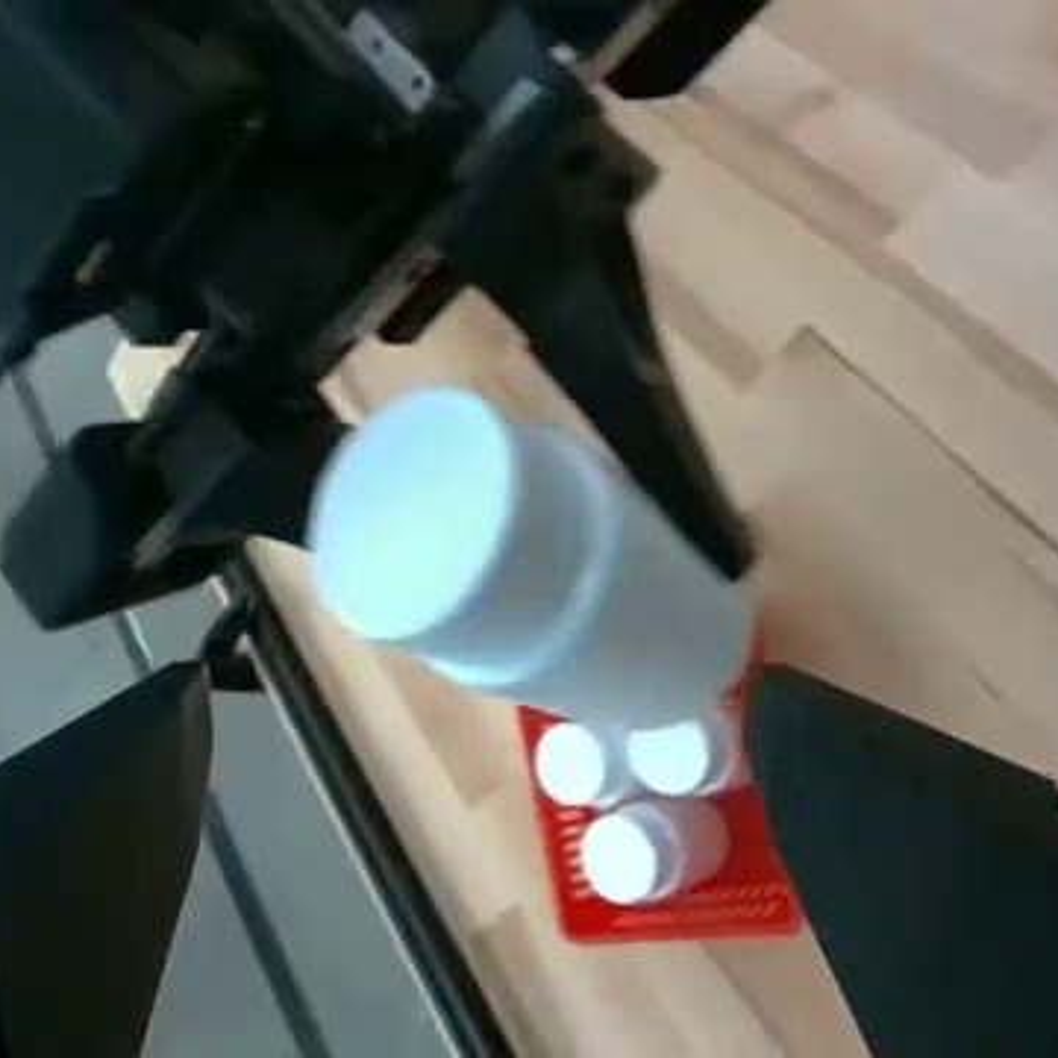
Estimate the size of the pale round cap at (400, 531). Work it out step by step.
Real span: about 3.5 cm
Edges: (341, 620), (486, 402)
Span in pixels = sqrt((486 - 341)^2 + (620 - 402)^2) = 262 px
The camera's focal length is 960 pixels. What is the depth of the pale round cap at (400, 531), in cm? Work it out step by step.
Distance from the camera = focal length * real span / span in pixels = 960 * 3.5 / 262 = 12.8 cm
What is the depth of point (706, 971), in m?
0.440
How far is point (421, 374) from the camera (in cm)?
59.7
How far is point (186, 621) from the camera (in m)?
2.141
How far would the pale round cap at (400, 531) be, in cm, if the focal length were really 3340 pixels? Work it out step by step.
Distance from the camera = focal length * real span / span in pixels = 3340 * 3.5 / 262 = 44.6 cm
